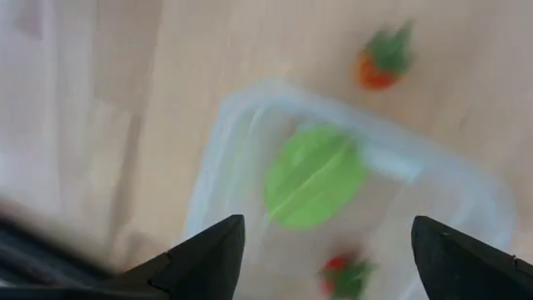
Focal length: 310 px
**Question:** Ignoring left-right and up-down, how far ahead of the fingers along the approach axis is the red berry located at (345, 276)? Measure in cm.
**Answer:** 10.8 cm.

**Question:** How far to the left or right of where the gripper is pointing is the red berry located at (345, 276)? Measure in cm.
**Answer:** 2.7 cm right.

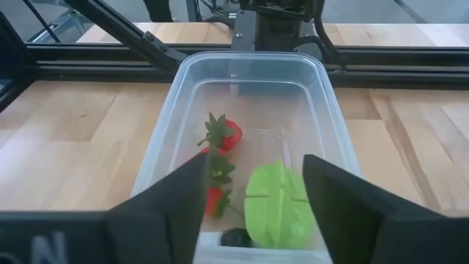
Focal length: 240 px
**Question:** Ignoring left-right and up-down, how far ahead of the fingers along the approach axis is the small dark berry located at (236, 236)? Measure in cm.
**Answer:** 3.9 cm.

**Question:** How far to the left or right of where the gripper is pointing is the small dark berry located at (236, 236)? Measure in cm.
**Answer:** 0.9 cm left.

